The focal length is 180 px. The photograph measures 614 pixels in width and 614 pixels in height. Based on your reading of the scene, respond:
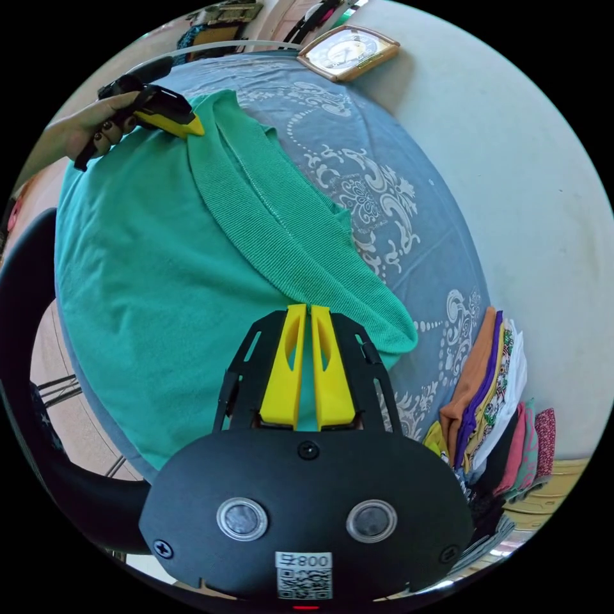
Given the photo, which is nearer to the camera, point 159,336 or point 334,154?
point 159,336

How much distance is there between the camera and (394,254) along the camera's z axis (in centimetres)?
36.3

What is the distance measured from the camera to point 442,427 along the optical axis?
36.8 centimetres

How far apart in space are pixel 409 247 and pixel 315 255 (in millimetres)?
275

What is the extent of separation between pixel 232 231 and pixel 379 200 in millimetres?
349

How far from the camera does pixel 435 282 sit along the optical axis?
410mm

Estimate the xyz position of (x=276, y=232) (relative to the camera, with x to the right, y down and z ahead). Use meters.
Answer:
(-0.048, -0.117, 0.245)

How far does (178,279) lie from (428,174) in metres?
0.853

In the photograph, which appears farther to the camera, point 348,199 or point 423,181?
point 423,181

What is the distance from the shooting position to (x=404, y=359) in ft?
1.124

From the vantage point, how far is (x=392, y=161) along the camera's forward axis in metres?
0.410

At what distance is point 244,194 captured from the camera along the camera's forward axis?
235mm

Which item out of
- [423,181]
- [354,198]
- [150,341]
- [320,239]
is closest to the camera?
[150,341]

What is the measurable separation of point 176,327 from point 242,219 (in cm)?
17.8

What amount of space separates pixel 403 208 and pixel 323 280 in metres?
0.356

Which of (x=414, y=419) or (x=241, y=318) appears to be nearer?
(x=241, y=318)

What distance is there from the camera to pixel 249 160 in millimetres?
246

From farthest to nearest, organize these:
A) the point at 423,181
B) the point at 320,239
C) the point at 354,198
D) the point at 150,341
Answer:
the point at 423,181 > the point at 354,198 > the point at 320,239 > the point at 150,341

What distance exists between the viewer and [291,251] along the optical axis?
9.75 inches

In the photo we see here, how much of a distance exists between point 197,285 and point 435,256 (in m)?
0.568

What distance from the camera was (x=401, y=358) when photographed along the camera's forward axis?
0.339 meters

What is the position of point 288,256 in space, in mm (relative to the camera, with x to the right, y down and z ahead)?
(-30, -79, 247)

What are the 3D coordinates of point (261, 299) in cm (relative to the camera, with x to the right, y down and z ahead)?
(-6.6, -1.9, 24.0)
